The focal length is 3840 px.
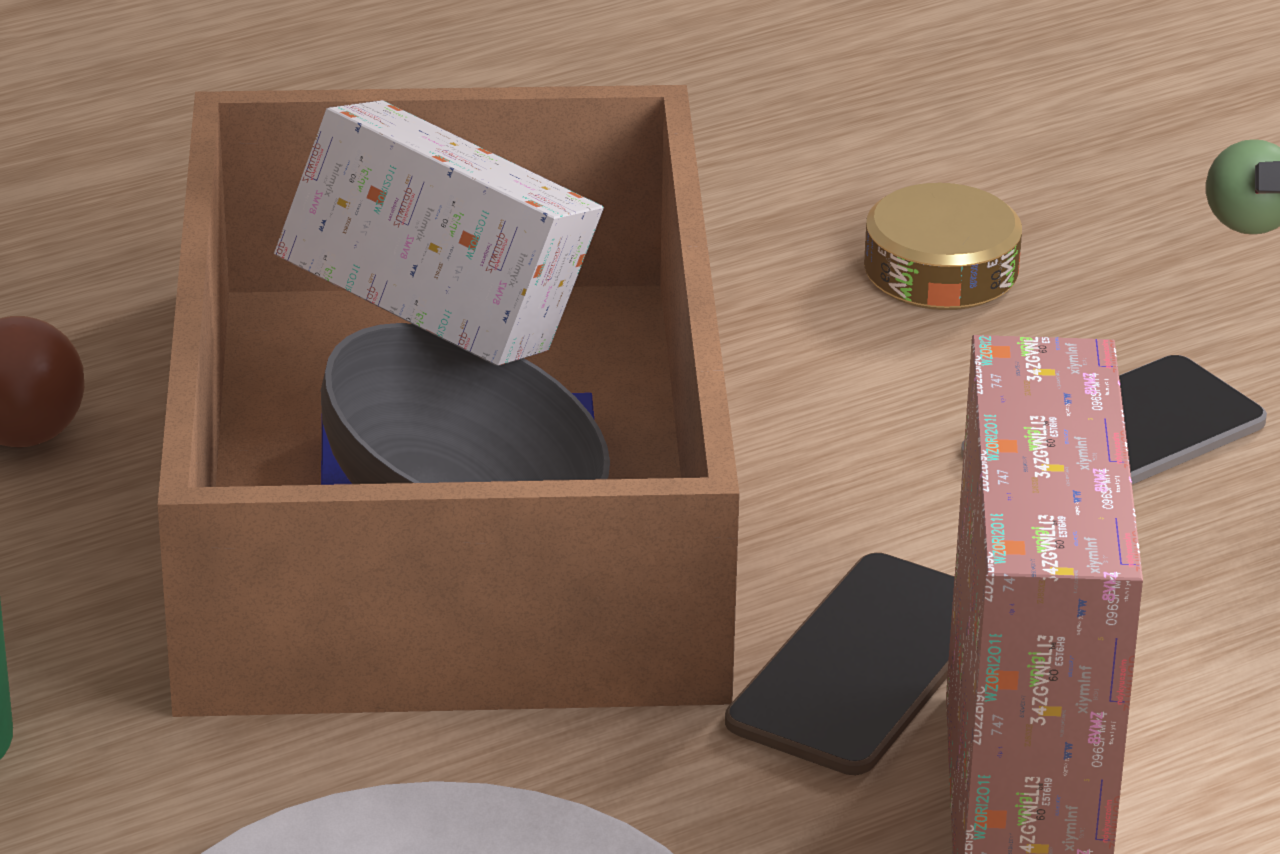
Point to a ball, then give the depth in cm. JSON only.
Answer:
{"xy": [36, 381], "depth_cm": 192.0}

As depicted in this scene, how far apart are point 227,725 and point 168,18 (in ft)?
2.301

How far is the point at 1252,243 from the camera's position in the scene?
214.4 centimetres

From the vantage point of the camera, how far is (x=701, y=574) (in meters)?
1.749

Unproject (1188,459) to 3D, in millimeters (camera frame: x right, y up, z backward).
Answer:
(280, -17, -1961)

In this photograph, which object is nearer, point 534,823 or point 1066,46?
point 534,823

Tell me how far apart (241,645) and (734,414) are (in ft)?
1.141

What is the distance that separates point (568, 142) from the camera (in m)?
2.041

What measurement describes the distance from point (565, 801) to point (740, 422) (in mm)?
341

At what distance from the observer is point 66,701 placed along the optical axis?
178.7 cm

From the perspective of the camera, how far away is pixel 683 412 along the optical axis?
6.268 feet

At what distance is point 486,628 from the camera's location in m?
1.759

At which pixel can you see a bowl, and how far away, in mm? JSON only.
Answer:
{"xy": [450, 415], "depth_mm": 1902}

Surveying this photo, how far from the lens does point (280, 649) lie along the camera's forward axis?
176.0 centimetres

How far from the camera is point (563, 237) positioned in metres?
1.867

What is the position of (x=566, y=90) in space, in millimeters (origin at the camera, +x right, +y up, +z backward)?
(-39, 178, -2033)

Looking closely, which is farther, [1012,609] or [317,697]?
[317,697]

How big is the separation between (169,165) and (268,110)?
0.196 metres

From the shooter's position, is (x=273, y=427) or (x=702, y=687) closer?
(x=702, y=687)
